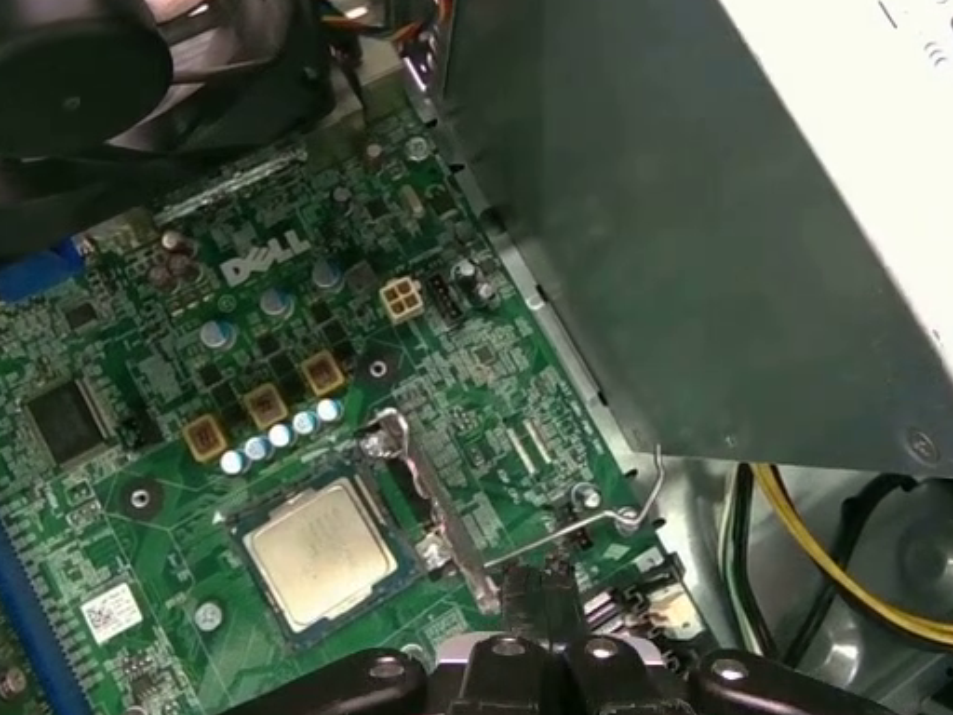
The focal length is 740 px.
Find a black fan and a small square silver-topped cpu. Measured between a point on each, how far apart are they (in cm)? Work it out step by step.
Black fan: pixel (64, 92), depth: about 12.4 cm
Small square silver-topped cpu: pixel (321, 555), depth: about 20.4 cm
Offset across the image: about 10.9 cm
Depth offset = 20.4 - 12.4 = 8.0 cm
Straight-line distance = sqrt(offset across the image^2 + depth offset^2) = sqrt(10.9^2 + 8.0^2) = 13.5 cm
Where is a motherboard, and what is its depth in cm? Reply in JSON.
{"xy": [246, 455], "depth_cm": 21.0}
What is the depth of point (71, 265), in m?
0.211
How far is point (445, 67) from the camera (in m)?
0.214
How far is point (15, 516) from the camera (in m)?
0.201
